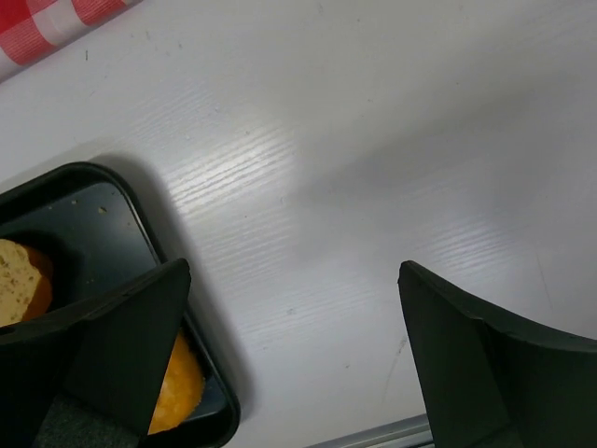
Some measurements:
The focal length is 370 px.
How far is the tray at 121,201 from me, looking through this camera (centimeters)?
26.5 centimeters from the camera.
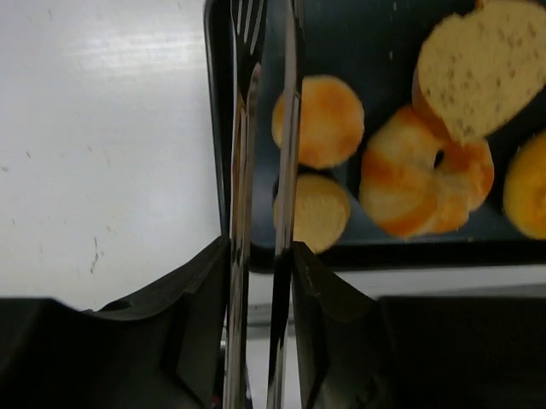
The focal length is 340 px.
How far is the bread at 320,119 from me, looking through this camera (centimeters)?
23.1 centimeters from the camera.
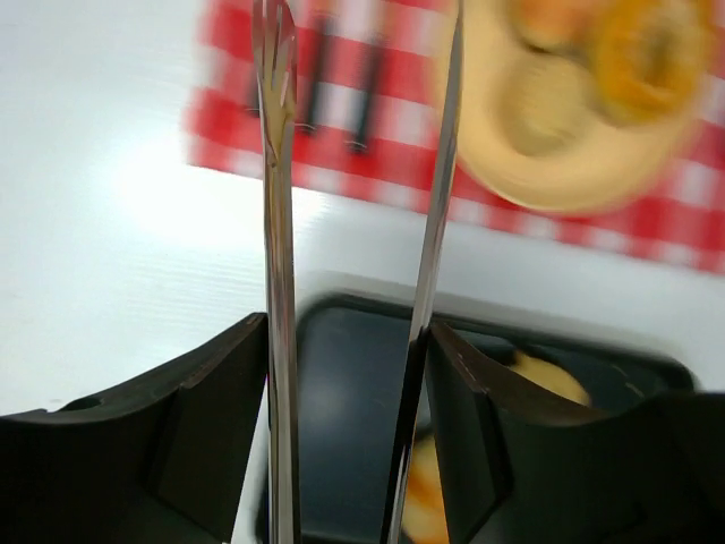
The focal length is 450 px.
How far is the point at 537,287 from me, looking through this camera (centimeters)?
35.7 centimeters from the camera.
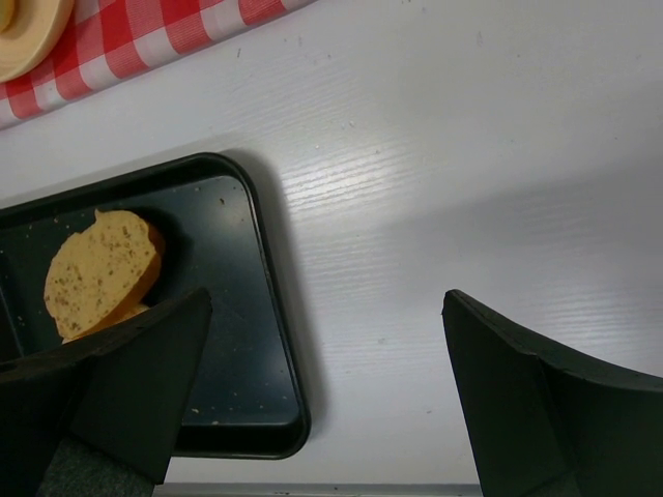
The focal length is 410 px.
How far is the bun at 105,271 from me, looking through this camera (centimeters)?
31.4 centimeters from the camera.
